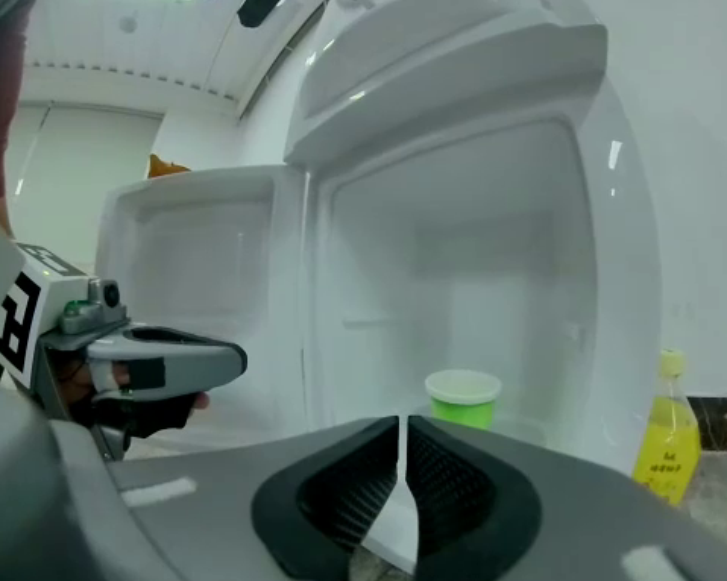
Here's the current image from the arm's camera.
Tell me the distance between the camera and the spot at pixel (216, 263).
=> I'd estimate 275mm.
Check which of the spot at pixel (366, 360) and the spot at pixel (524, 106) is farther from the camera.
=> The spot at pixel (366, 360) is further.
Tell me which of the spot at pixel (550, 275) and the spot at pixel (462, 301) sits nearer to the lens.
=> The spot at pixel (550, 275) is closest.
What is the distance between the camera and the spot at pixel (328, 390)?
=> Looks like 240mm.
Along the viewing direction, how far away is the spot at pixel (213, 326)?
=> Depth: 268mm.
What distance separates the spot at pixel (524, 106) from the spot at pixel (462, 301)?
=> ~232mm
